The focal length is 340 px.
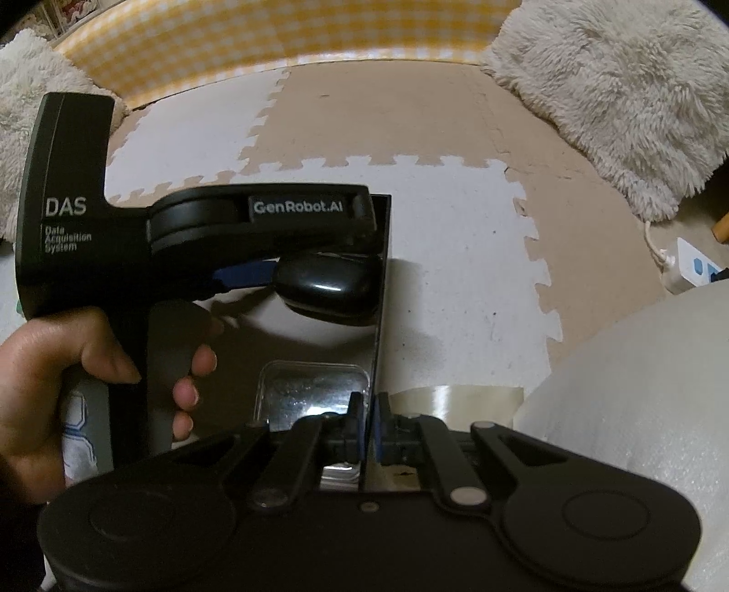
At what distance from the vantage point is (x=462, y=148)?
12.59 inches

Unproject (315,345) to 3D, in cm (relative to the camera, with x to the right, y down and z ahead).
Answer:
(-3.9, 2.1, 23.2)

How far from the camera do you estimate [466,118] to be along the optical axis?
0.346 m

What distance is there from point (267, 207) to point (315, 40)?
1.658 ft

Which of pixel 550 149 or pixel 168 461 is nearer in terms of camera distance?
pixel 168 461

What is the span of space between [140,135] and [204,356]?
20.14 inches

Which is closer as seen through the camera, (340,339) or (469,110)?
(340,339)

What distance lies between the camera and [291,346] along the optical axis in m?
0.232

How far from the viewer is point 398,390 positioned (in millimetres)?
218

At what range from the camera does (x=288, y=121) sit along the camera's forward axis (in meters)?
0.362

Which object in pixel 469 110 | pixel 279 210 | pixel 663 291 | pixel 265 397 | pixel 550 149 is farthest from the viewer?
pixel 469 110

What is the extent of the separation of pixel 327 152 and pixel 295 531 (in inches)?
13.77

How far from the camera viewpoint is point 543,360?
0.220 meters

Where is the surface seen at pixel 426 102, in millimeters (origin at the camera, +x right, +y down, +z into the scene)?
(68, -270, 365)

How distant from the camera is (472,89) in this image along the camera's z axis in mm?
381

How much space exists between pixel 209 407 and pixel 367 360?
0.118m

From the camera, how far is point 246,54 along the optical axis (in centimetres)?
41.8
